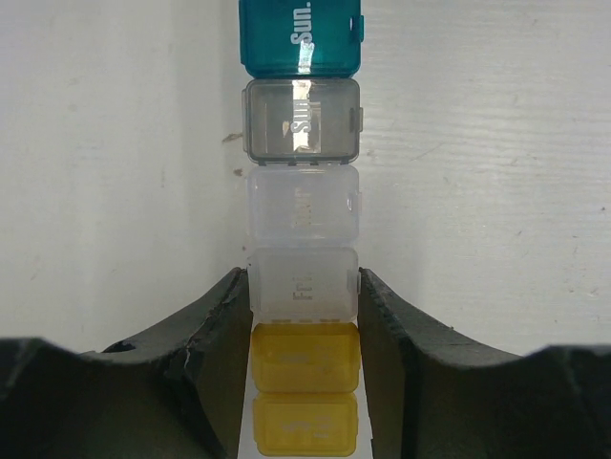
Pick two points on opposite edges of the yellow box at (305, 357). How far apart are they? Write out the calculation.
Real span ≈ 2.6 cm
Edges: (305, 324), (305, 392)
Span in pixels = 392 - 324 = 68 px
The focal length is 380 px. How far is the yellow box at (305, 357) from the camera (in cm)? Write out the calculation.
Depth = focal length · real span / span in pixels = 380 · 2.6 / 68 = 14.5 cm
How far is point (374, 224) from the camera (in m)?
0.170
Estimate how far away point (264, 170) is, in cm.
13.2
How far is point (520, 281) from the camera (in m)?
0.166
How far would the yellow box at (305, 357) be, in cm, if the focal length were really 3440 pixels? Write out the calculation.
Depth = focal length · real span / span in pixels = 3440 · 2.6 / 68 = 131.5 cm
